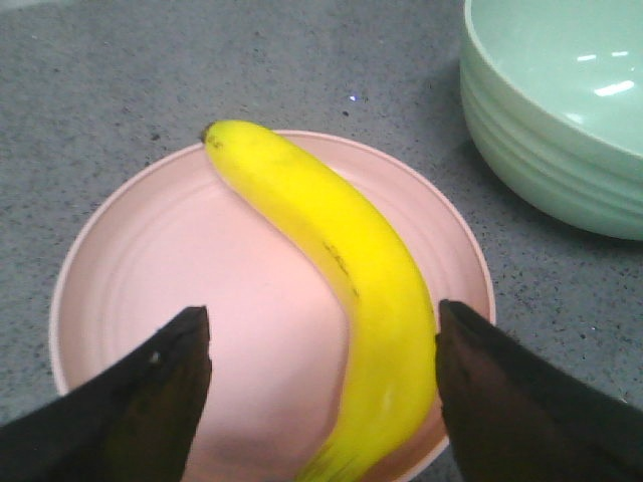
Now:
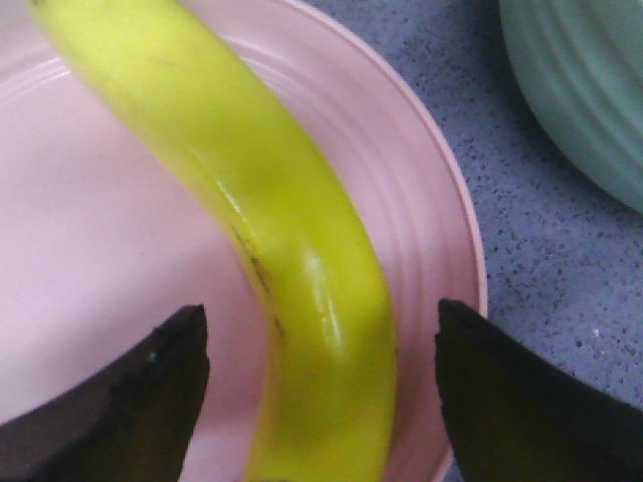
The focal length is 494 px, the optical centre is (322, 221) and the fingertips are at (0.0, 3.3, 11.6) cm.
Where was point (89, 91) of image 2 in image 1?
[237, 199]
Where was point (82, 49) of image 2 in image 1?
[241, 163]
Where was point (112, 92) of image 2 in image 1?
[255, 183]
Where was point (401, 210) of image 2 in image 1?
[430, 252]
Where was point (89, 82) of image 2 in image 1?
[241, 185]
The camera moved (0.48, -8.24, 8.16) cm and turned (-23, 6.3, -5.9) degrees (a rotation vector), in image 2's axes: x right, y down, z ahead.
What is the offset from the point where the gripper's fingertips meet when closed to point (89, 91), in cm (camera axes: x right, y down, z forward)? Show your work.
In image 1: (237, 199)
Lens distortion: small
Without the rotation = (237, 199) rotated by (23, -6.3, 5.9) degrees = (180, -32)
Shift in y = -32 − 91 = -123 px
Pixels from centre = -32 − 221 = -253 px
Depth = (focal length × move down − pixels from centre × move ahead) ÷ shift = (494 × (-8.24) − (-253) × 8.16) ÷ (-123) = (-4070.56 − (-2064.48)) ÷ (-123) = -2006.08 ÷ (-123) = 16.3 cm
Right of the camera = (x − centre x) × depth ÷ focal length = (89 − 322) × 16.3 ÷ 494 = -7.7 cm
Down from the camera = (y − centre y) × depth ÷ focal length = (91 − 221) × 16.3 ÷ 494 = -4.3 cm
Offset = (right, down, depth) − fingertips = (-7.7, -4.3, 16.3) − (0.0, 3.3, 11.6) = (-7.7, -7.6, 4.7) cm
Would the fingertips close on that exact spot? no
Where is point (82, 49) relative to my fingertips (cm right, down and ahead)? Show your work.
In image 1: (241, 163)
Lens distortion: small
Without the rotation = (241, 163) rotated by (23, -6.3, 5.9) degrees = (186, -79)
Shift in y = -79 − 49 = -128 px
Pixels from centre = -79 − 221 = -300 px
Depth = (focal length × move down − pixels from centre × move ahead) ÷ shift = (494 × (-8.24) − (-300) × 8.16) ÷ (-128) = (-4070.56 − (-2448)) ÷ (-128) = -1622.56 ÷ (-128) = 12.7 cm
Right of the camera = (x − centre x) × depth ÷ focal length = (82 − 322) × 12.7 ÷ 494 = -6.2 cm
Down from the camera = (y − centre y) × depth ÷ focal length = (49 − 221) × 12.7 ÷ 494 = -4.4 cm
Offset = (right, down, depth) − fingertips = (-6.2, -4.4, 12.7) − (0.0, 3.3, 11.6) = (-6.2, -7.7, 1.1) cm
Would the fingertips close on that exact spot? no
